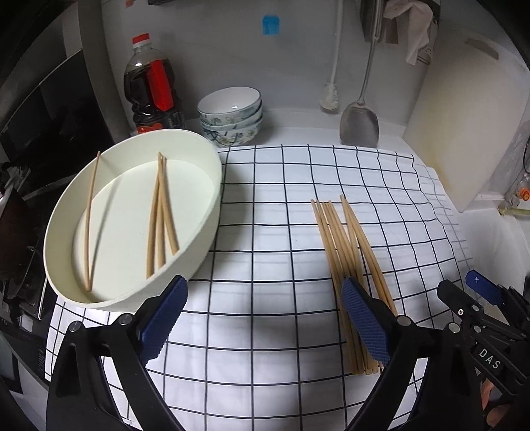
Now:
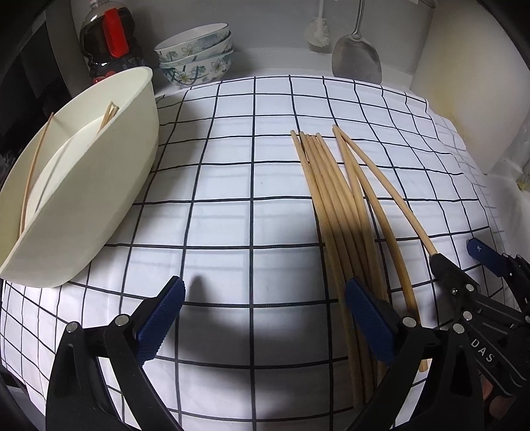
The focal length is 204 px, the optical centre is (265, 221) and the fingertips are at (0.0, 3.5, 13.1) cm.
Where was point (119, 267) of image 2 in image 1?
[202, 296]
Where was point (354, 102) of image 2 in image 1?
[356, 168]
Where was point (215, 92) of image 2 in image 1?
[252, 159]
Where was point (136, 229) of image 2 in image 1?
[213, 269]
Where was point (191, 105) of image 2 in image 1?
[234, 169]
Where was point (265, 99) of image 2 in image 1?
[291, 168]
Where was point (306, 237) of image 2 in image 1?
[322, 275]
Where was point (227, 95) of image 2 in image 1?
[262, 162]
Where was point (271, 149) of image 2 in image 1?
[297, 214]
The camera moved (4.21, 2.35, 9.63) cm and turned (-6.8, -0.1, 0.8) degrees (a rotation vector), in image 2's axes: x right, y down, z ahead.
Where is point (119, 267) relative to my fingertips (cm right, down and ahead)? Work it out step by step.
In image 1: (202, 296)
Lens distortion: too large to triangulate
Depth ≈ 12.4 cm
Right of the camera ≈ -11.2 cm
Down from the camera ≈ 3.5 cm
From the fingertips = (right, down, depth) - fingertips = (-11.2, 3.5, 12.4) - (0.0, 3.5, 13.1) = (-11.2, 0.0, -0.7) cm
Between the fingers? no
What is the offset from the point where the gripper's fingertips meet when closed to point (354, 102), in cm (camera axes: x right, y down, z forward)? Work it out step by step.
In image 1: (356, 168)
Lens distortion: too large to triangulate
Depth ≈ 22.1 cm
Right of the camera ≈ 12.0 cm
Down from the camera ≈ -16.0 cm
From the fingertips = (right, down, depth) - fingertips = (12.0, -16.0, 22.1) - (0.0, 3.5, 13.1) = (12.0, -19.5, 9.0) cm
Between the fingers? no
